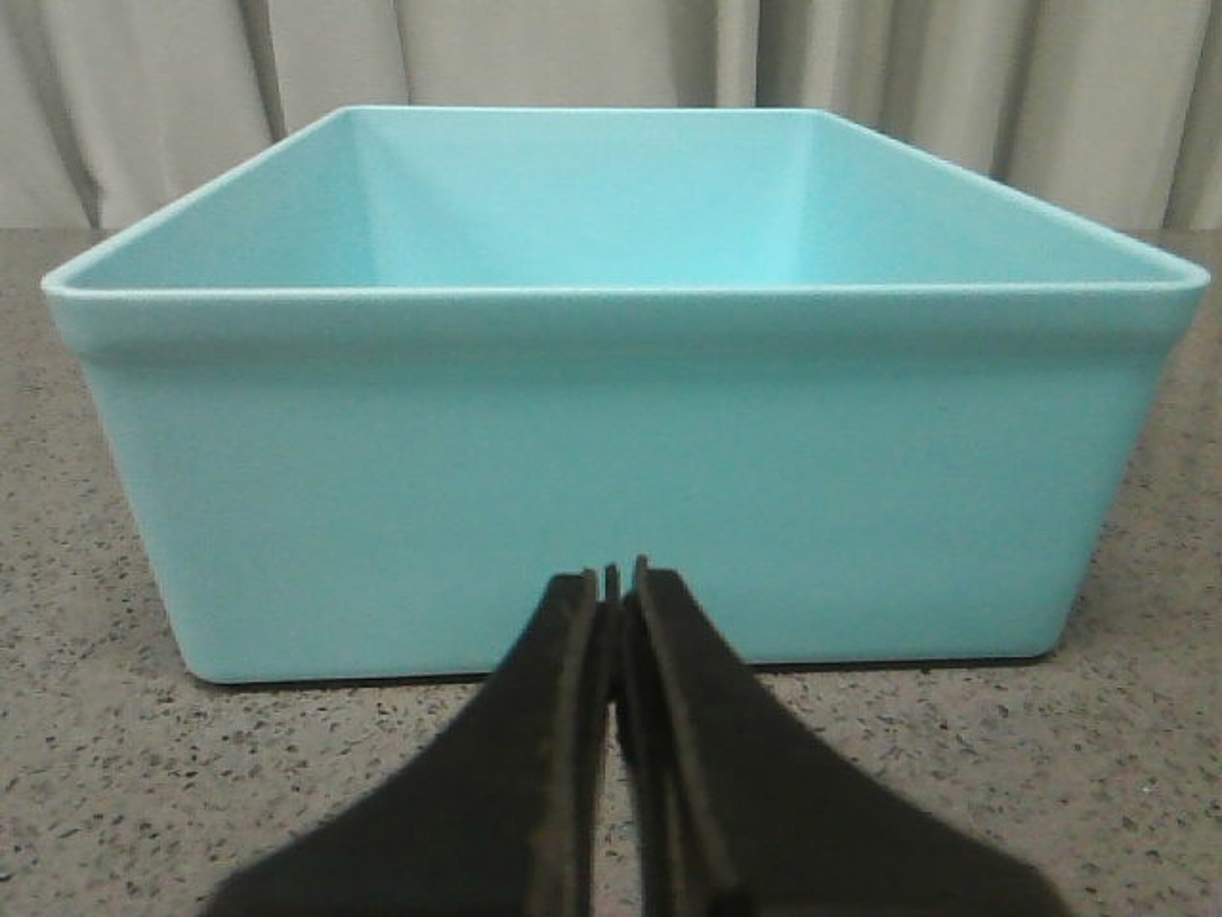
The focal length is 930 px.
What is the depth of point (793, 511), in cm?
21.1
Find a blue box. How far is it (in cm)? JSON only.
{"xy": [629, 461], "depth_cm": 20.2}
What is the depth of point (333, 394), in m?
0.190
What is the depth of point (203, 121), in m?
0.630
